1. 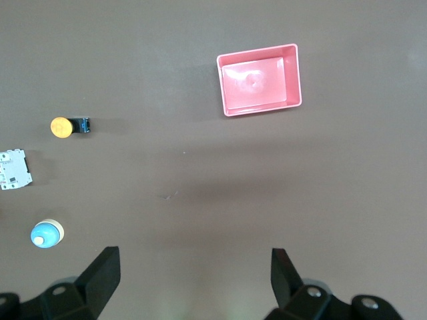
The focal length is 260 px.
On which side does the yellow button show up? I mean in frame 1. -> left
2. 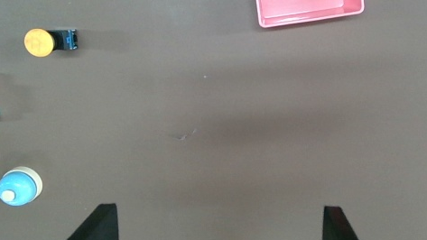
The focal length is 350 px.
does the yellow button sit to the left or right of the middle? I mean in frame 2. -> left
